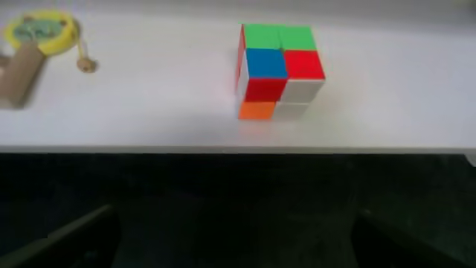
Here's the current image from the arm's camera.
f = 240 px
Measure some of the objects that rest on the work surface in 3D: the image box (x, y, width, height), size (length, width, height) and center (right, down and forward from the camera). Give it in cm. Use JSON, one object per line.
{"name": "colorful puzzle cube", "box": [235, 24, 90, 96], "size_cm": [5.3, 5.2, 5.1], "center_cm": [2.5, -4.3, 18.7]}

